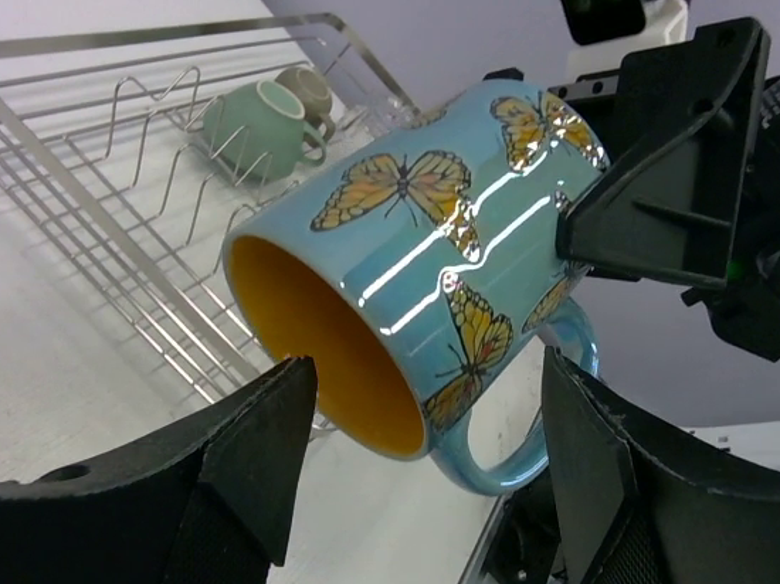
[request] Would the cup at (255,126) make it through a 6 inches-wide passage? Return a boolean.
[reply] True
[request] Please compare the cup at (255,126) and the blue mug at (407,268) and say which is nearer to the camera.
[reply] The blue mug
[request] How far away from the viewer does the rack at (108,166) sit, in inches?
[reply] About 17.8 inches
